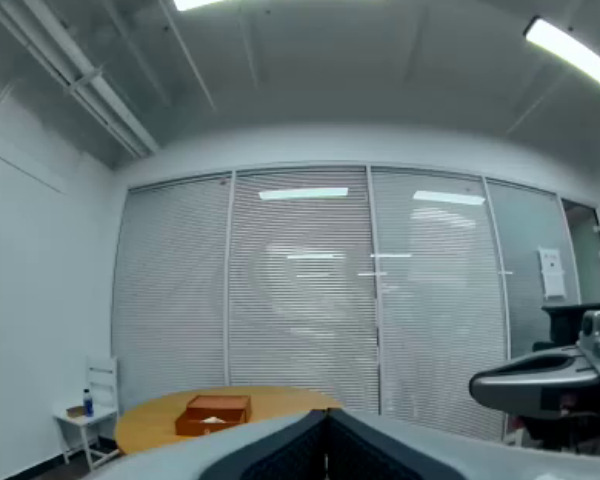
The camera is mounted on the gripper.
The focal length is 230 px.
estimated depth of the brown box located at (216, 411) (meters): 0.75
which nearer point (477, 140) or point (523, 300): point (523, 300)
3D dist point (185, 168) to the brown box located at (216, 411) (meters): 2.07
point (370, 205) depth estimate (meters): 1.83
